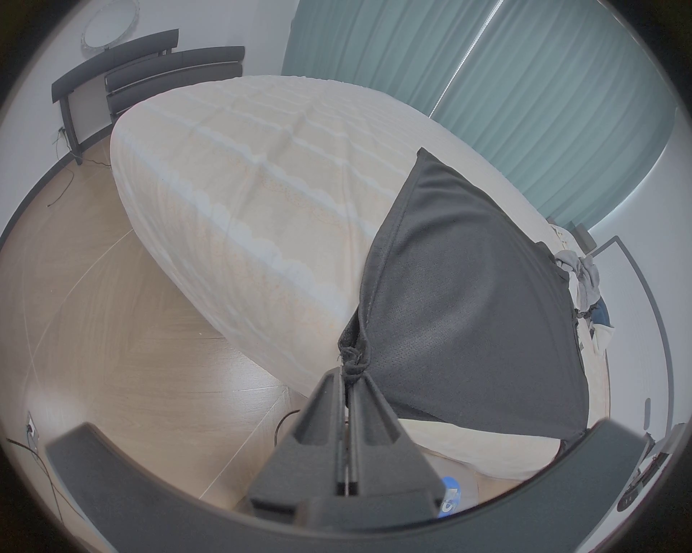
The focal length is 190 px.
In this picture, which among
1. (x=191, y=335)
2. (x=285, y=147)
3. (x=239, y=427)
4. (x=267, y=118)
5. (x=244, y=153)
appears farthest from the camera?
(x=191, y=335)

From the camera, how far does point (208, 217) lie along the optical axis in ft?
0.417

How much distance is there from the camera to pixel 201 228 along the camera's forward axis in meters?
0.128

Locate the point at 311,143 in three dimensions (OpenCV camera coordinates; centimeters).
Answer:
(-4.4, -17.3, 21.0)

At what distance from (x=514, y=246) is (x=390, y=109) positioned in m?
0.670

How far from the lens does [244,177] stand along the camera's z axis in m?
0.148

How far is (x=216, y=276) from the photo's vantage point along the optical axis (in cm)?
13.6

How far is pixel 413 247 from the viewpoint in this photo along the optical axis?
164mm

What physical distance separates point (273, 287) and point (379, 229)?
0.342 ft

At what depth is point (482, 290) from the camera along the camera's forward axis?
0.174m

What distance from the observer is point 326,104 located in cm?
33.5

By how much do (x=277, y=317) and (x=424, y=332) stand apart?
107mm

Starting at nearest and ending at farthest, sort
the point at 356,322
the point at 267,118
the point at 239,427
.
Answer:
the point at 356,322 → the point at 267,118 → the point at 239,427

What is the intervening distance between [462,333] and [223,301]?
8.41 inches

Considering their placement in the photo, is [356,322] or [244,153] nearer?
[356,322]

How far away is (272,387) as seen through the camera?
0.421 m

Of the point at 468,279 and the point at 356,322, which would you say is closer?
the point at 356,322

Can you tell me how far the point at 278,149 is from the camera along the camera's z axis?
0.595 ft

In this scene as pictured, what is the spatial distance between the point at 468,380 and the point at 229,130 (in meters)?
0.372

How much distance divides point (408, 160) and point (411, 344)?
1.022ft

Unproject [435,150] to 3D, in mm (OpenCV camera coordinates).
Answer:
(240, -336, 409)

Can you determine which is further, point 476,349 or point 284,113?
point 284,113

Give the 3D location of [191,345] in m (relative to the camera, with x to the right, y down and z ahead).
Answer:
(-0.403, 0.180, 0.386)
